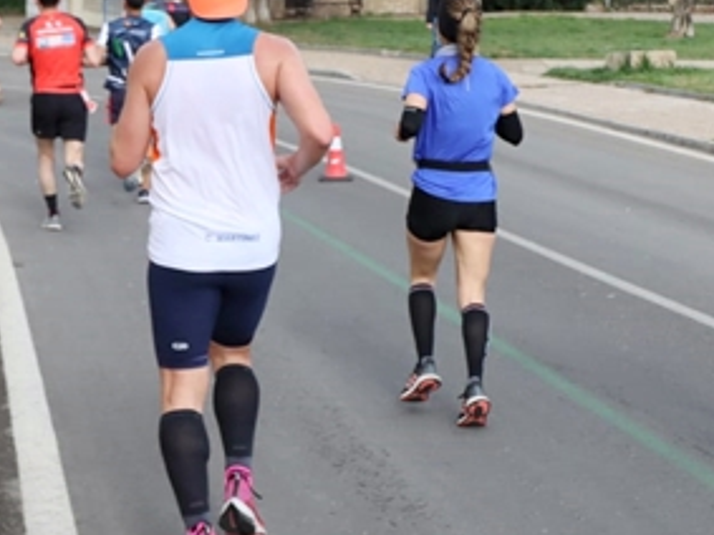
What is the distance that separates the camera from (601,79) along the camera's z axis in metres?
30.6

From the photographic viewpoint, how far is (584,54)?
37884 millimetres

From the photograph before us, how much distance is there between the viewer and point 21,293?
11414 mm

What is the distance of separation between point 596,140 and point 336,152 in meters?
5.67

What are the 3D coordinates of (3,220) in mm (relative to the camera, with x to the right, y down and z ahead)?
(-2783, -370, 14874)

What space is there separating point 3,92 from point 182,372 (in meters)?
24.6

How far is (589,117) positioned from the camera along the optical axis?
24812 millimetres

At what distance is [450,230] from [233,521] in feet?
8.22

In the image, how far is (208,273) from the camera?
5.77 m

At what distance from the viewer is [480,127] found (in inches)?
322

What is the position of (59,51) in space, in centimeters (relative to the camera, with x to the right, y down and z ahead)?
(-228, -165, 1440)

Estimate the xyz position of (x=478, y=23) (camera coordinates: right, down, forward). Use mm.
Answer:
(535, -1075, 8263)

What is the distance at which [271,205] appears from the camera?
5.87 m

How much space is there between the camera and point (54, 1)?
14.3 meters

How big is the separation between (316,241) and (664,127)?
33.9ft

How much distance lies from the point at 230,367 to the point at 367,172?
480 inches

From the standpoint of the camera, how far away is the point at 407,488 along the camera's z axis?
23.3 feet
